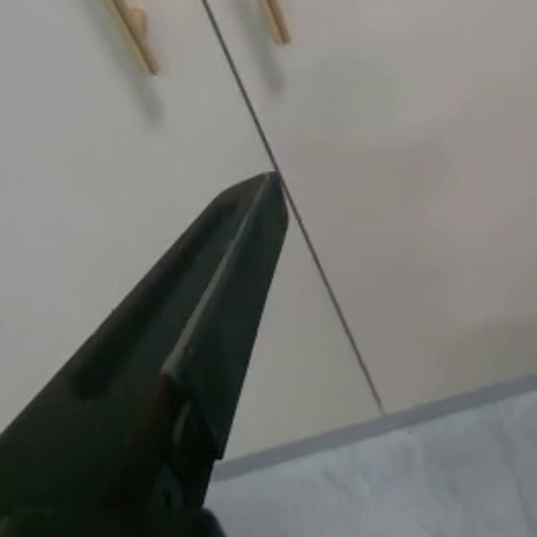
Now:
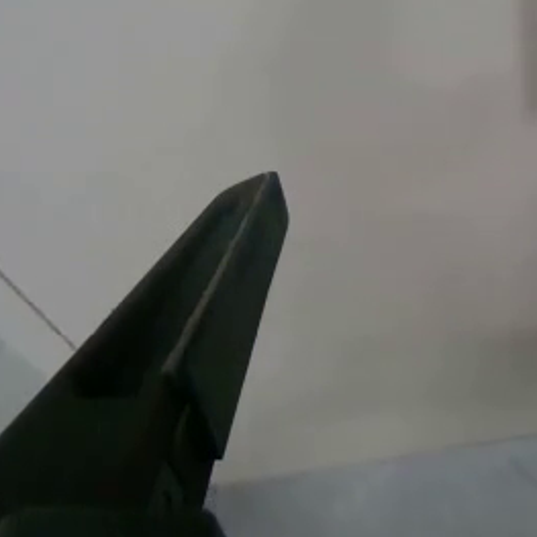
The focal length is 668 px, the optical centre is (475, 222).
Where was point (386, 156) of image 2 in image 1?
[22, 150]
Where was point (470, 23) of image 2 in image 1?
[42, 33]
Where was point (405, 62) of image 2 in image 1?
[2, 69]
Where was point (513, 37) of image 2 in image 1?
[83, 42]
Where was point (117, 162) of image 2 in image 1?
out of view
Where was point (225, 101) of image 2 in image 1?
out of view
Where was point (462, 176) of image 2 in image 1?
[94, 163]
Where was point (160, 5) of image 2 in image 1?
out of view
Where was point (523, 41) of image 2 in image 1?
[93, 45]
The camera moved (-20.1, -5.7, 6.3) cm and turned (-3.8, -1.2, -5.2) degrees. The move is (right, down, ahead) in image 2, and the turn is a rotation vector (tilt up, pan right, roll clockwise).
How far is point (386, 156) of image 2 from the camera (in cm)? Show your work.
Same point in image 1: (22, 150)
Lens distortion: too large to triangulate
Depth ≈ 31.0 cm
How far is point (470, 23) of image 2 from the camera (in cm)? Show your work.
Same point in image 1: (42, 33)
Lens distortion: too large to triangulate
Depth ≈ 26.8 cm
